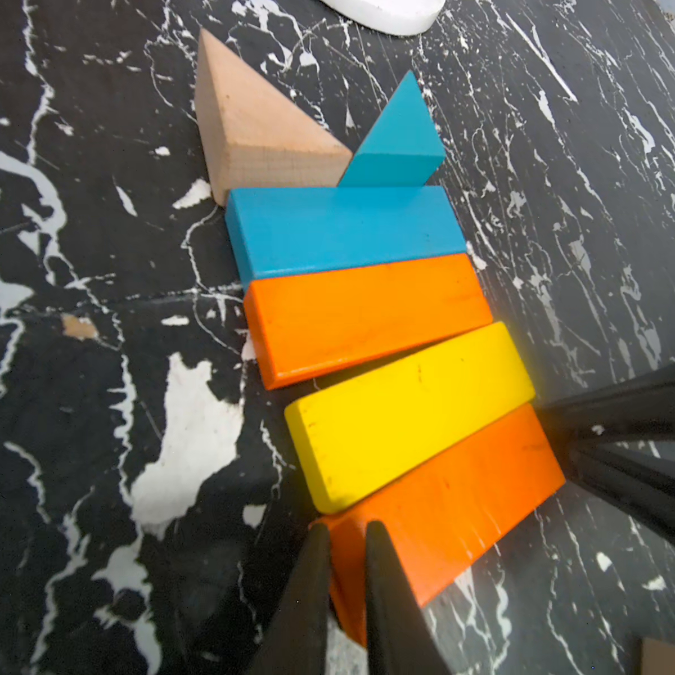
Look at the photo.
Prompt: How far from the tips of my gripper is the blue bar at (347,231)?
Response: Close to 8.8 cm.

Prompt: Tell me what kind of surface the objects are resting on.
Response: They are on a black surface with white marble-like veins and patches.

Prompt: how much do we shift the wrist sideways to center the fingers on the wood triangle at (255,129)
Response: For the wood triangle at (255,129): 2.7 cm to the left.

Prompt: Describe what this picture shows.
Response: Dark gripper fingers reach in beside a row of blue, orange and yellow rectangular blocks, with a plain wood triangular block and a blue one at the top, all on a black surface with white marbling.

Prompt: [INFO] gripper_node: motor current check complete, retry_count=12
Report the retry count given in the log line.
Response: 12 retries

